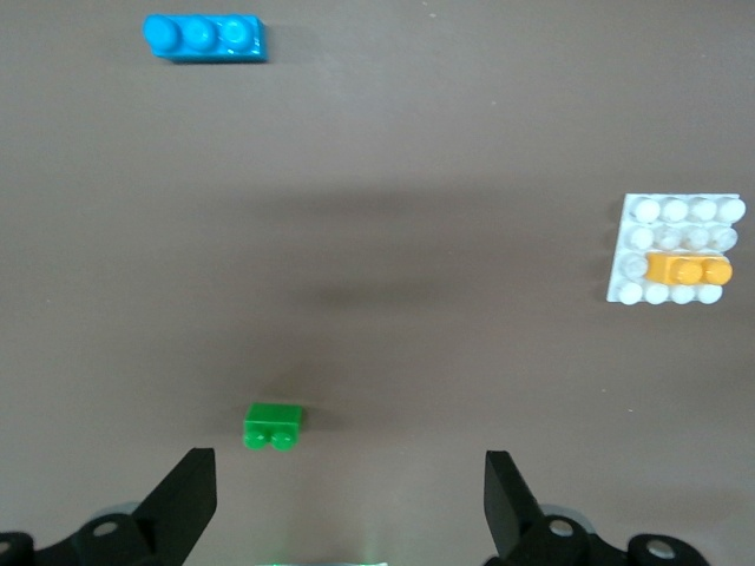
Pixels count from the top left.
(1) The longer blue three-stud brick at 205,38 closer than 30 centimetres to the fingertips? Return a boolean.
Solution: False
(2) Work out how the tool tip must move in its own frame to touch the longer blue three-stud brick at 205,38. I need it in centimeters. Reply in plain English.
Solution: Using the gripper's own axes, the move from the fingertips to the longer blue three-stud brick at 205,38 is 14.0 centimetres to the left, 25.5 centimetres up and 24.6 centimetres forward.
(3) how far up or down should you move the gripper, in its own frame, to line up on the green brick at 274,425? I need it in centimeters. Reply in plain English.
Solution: The TCP, moving up or down in the gripper frame to center on the green brick at 274,425, needs to go 13.4 centimetres down.
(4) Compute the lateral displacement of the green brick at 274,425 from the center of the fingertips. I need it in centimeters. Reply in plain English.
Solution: 11.8 centimetres to the left to line up with the green brick at 274,425.
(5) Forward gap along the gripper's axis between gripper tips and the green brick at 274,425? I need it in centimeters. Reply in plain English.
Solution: 37.0 centimetres.
